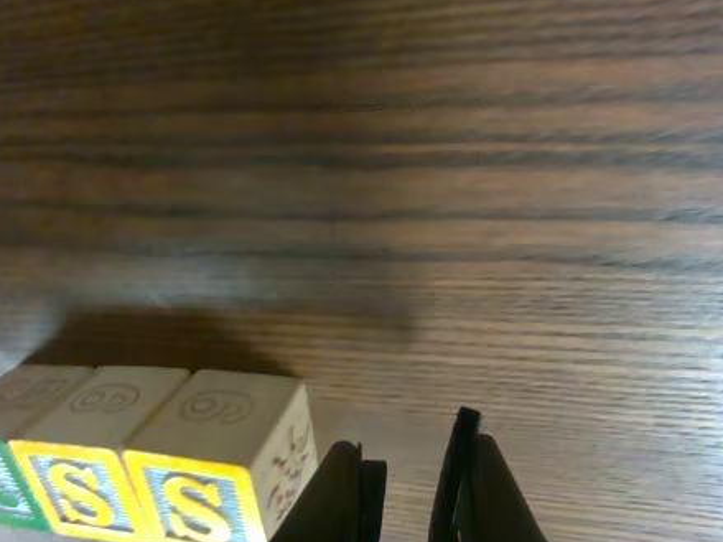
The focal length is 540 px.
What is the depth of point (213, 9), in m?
0.10
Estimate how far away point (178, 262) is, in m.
0.13
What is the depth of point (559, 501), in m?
0.13
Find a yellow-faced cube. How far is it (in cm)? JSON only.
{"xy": [69, 448], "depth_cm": 11.7}
